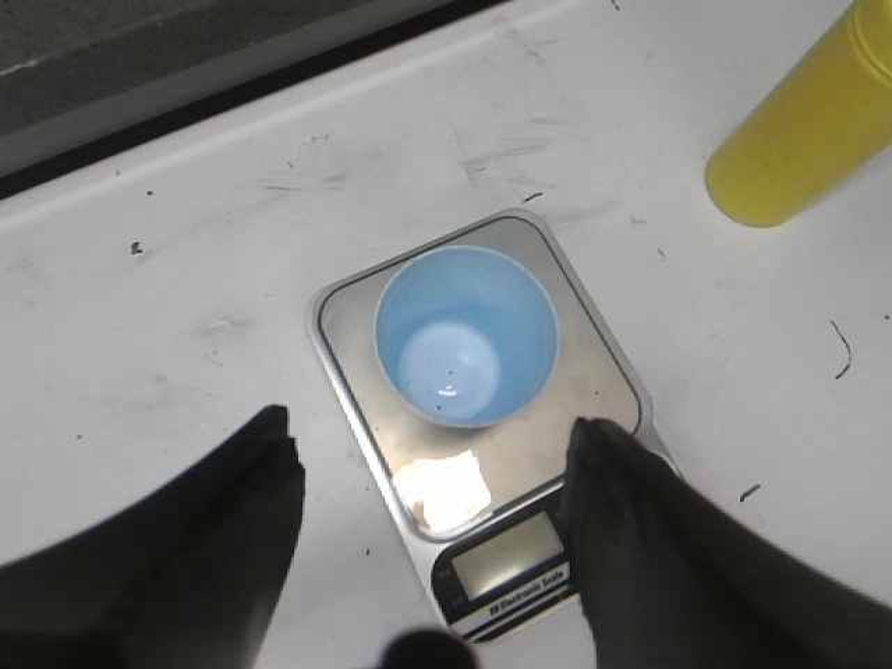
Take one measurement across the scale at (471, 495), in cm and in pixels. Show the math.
Real size ≈ 14.2 cm
Edges: (376, 479), (627, 365)
Apparent size = √((627 − 376)² + (479 − 365)²) = 276 px
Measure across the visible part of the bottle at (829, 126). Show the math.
Real size ≈ 5.9 cm
Edges: (780, 80), (865, 159)
Apparent size = √((865 − 780)² + (159 − 80)²) = 116 px
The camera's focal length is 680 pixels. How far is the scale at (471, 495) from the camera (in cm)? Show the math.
Distance = focal length × real size / apparent size = 680 × 14.2 / 276 = 35.0 cm
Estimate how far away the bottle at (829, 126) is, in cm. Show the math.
Distance = focal length × real size / apparent size = 680 × 5.9 / 116 = 34.6 cm
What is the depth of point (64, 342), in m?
0.373
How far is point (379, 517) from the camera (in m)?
0.359
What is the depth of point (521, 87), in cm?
45.2
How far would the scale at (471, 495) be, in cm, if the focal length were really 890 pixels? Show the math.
Distance = focal length × real size / apparent size = 890 × 14.2 / 276 = 45.8 cm
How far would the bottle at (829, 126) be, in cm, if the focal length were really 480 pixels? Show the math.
Distance = focal length × real size / apparent size = 480 × 5.9 / 116 = 24.4 cm
